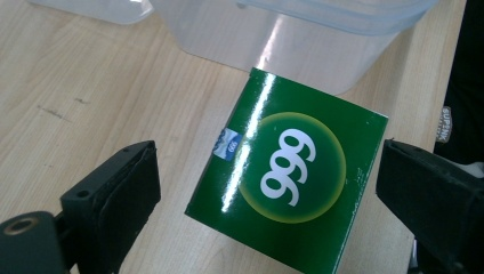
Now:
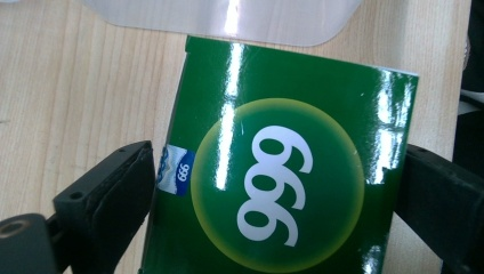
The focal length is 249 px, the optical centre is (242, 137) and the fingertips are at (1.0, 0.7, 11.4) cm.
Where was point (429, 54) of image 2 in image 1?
[413, 118]
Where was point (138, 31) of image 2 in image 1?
[202, 60]
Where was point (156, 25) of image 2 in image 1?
[217, 58]
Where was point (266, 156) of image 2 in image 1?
[287, 146]
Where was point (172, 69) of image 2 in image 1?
[221, 90]
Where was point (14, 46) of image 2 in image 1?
[110, 52]
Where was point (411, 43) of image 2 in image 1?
[400, 108]
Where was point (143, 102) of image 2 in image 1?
[193, 109]
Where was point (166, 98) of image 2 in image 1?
[211, 110]
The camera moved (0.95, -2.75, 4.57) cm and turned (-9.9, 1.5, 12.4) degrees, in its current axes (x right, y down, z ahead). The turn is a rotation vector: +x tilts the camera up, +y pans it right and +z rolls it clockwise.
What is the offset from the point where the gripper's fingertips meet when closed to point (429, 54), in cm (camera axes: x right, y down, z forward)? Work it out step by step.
In image 1: (413, 118)
Lens distortion: small
With the camera's turn undone = (413, 118) rotated by (9.9, -1.5, -12.4) degrees = (398, 38)
Parallax in x = 398 - 429 = -31 px
Pixels from centre = 398 - 242 = 156 px
Depth = (focal length * move right - pixels from centre * move ahead) / parallax = (249 * 0.95 - 156 * 4.57) / (-31) = (236.55 - 712.92) / (-31) = -476.37 / (-31) = 15.4 cm
Right of the camera ~ 11.8 cm
Down from the camera ~ -5.2 cm
Offset = (right, down, depth) - fingertips = (11.8, -5.2, 15.4) - (1.0, 0.7, 11.4) = (10.8, -5.9, 4.0) cm
Is that point where the fingertips would close? no
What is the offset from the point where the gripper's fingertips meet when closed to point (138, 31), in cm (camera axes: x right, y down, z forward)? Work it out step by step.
In image 1: (202, 60)
Lens distortion: small
With the camera's turn undone = (202, 60) rotated by (9.9, -1.5, -12.4) degrees = (171, 22)
Parallax in x = 171 - 138 = 33 px
Pixels from centre = 171 - 242 = -71 px
Depth = (focal length * move right - pixels from centre * move ahead) / parallax = (249 * 0.95 - (-71) * 4.57) / 33 = (236.55 - (-324.47)) / 33 = 561.02 / 33 = 17.0 cm
Right of the camera = (x - centre x) * depth / focal length = (138 - 242) * 17.0 / 249 = -7.1 cm
Down from the camera = (y - centre y) * depth / focal length = (31 - 137) * 17.0 / 249 = -7.2 cm
Offset = (right, down, depth) - fingertips = (-7.1, -7.2, 17.0) - (1.0, 0.7, 11.4) = (-8.1, -7.9, 5.6) cm
Is that point where the fingertips would close? no
